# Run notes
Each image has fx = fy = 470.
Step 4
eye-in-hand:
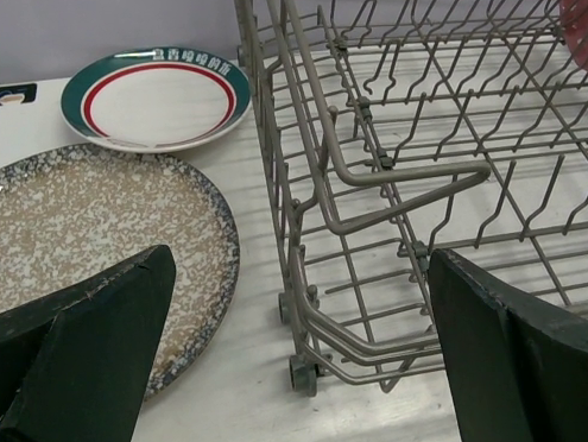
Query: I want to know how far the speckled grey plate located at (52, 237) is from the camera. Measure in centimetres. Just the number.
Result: 42.3
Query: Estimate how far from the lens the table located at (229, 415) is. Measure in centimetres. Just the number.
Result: 34.8
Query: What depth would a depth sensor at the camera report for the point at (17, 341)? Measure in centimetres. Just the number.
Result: 7.8
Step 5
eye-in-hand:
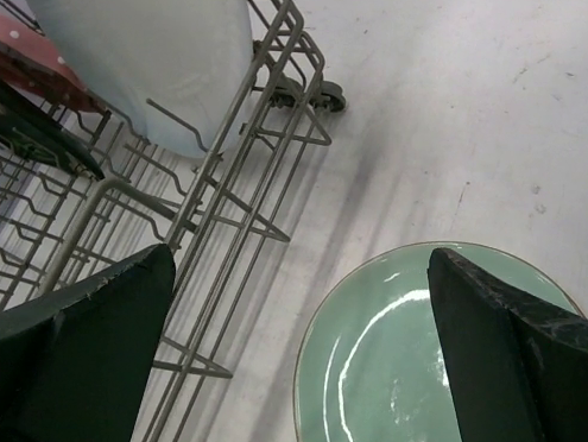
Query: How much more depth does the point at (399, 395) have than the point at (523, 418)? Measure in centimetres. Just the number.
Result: 24.1
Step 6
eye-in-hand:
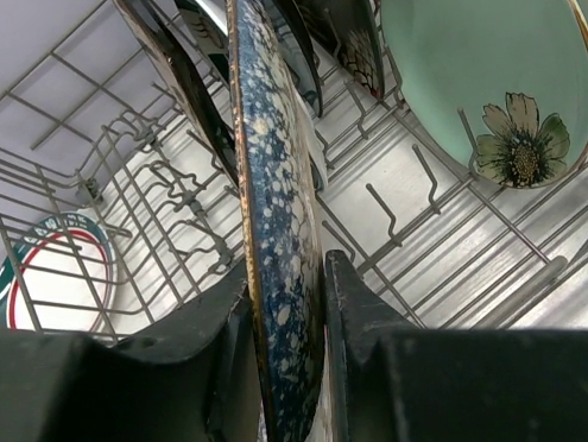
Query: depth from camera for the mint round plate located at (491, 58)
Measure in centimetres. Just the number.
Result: 31.4
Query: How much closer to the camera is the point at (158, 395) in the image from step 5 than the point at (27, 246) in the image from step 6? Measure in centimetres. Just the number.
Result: 20.9
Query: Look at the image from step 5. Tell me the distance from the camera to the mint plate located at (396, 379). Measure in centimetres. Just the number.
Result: 32.5
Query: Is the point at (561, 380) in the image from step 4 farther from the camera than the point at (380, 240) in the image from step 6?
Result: no
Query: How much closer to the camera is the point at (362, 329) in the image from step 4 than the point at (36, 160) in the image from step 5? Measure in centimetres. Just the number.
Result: 18.2
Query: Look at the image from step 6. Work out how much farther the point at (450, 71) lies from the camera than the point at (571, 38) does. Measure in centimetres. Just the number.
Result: 12.2
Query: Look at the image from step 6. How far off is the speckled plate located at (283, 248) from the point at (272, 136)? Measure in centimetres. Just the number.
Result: 3.0
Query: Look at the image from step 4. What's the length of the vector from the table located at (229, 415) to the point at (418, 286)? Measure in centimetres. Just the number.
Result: 18.7
